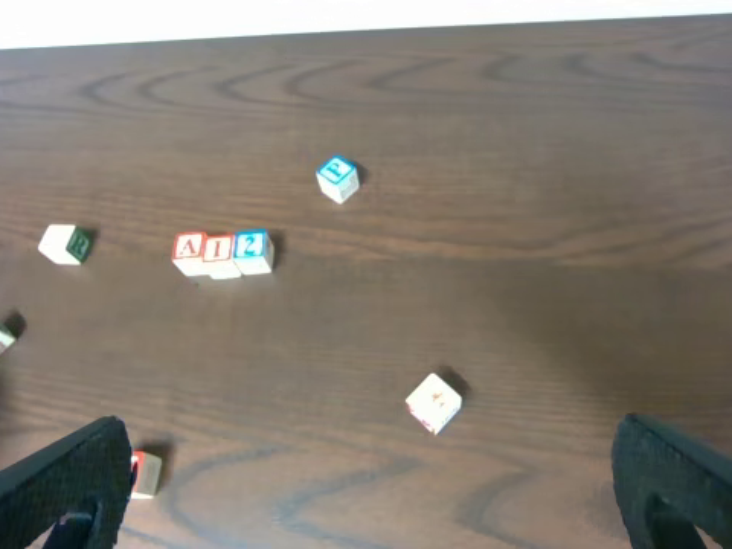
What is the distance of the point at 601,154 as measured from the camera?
49.5cm

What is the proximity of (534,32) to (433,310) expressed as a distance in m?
0.39

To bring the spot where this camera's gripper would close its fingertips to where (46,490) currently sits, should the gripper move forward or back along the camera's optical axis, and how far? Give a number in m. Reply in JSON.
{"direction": "back", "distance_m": 0.019}

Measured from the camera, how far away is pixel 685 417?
368 mm

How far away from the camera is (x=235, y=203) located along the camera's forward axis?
1.728ft

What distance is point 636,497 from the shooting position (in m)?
0.08

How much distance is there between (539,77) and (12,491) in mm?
605

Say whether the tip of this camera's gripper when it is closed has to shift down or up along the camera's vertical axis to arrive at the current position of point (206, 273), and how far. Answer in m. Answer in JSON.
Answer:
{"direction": "up", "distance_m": 0.035}

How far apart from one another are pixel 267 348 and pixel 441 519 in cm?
19.9

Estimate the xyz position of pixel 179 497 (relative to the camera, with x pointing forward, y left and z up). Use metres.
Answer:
(0.388, 0.147, -0.176)

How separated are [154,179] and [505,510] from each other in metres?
0.48

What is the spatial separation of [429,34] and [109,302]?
0.49m

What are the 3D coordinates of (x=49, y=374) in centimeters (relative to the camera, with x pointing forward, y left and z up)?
(45.6, 29.4, -9.3)

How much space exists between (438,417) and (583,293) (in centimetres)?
17.2

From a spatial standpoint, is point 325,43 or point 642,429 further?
point 325,43

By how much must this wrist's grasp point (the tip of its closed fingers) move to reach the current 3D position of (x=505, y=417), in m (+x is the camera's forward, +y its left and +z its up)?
(0.291, -0.109, -0.077)

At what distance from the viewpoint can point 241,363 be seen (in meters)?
0.44

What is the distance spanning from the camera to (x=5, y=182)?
0.59 m

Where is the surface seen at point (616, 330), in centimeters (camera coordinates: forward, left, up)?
(40.7, -20.7, -4.6)

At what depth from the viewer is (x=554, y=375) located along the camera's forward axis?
396 millimetres

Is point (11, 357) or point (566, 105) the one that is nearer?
point (11, 357)

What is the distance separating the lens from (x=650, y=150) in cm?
49.0

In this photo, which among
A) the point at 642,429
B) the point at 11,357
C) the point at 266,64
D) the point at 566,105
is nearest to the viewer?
the point at 642,429

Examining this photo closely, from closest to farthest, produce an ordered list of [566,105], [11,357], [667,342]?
[667,342] < [11,357] < [566,105]

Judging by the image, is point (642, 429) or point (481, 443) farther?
point (481, 443)

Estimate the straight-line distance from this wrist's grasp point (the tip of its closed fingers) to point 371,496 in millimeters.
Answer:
306

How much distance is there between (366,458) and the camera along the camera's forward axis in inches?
15.11
